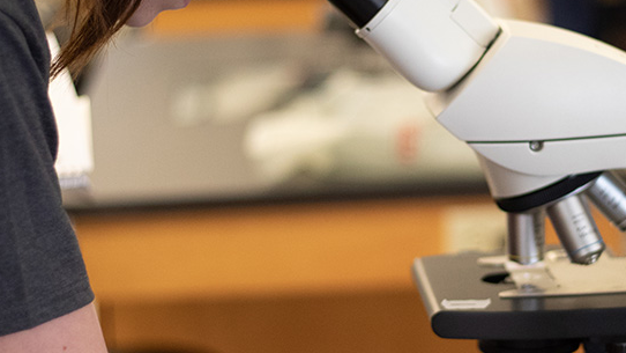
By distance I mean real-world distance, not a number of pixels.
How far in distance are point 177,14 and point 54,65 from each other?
9.73ft

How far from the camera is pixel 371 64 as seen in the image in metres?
2.50

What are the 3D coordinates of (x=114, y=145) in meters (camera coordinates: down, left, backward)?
(-0.05, 0.33, -2.07)

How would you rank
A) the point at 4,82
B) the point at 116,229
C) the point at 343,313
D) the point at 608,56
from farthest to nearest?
the point at 343,313
the point at 116,229
the point at 608,56
the point at 4,82

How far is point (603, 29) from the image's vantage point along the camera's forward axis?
461cm

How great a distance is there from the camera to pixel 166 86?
8.00 feet

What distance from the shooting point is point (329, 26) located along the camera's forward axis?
2932 millimetres

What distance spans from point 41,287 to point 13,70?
12cm

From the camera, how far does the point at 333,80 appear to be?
2.36 metres

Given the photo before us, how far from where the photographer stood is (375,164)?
191 centimetres

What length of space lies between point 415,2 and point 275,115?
139cm

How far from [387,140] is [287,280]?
0.99ft

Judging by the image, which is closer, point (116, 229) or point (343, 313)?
point (116, 229)

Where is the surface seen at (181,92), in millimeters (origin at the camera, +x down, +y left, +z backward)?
(-166, 255, -2391)

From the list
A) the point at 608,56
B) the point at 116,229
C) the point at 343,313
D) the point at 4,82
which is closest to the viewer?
the point at 4,82

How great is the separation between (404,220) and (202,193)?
31cm

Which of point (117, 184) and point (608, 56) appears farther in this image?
point (117, 184)

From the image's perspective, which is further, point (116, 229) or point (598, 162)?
point (116, 229)

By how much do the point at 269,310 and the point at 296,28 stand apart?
1.25m

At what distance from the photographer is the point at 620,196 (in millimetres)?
830

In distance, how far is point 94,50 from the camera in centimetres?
87

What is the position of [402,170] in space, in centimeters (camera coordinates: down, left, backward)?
(-1, -14, -189)

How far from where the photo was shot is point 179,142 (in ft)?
6.80
